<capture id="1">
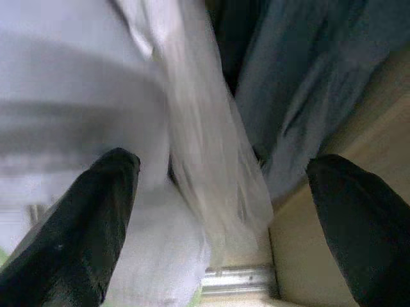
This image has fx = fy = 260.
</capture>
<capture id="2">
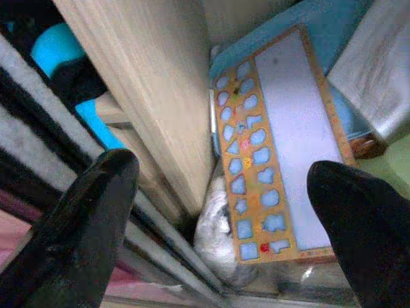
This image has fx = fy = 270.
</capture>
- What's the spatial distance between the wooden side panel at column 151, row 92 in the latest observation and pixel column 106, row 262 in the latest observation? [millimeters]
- around 212 millimetres
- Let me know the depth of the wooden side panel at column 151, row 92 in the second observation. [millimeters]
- around 266 millimetres
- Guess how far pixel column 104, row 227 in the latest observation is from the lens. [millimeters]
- around 72 millimetres
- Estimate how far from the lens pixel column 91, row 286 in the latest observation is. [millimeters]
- around 67 millimetres
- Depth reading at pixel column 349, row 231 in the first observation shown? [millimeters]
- around 75 millimetres
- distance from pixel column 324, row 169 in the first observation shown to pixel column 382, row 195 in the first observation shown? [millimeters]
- around 23 millimetres
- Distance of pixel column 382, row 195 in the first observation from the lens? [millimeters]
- around 68 millimetres
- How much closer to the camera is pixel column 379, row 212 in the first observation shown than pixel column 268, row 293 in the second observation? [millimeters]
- 509 millimetres
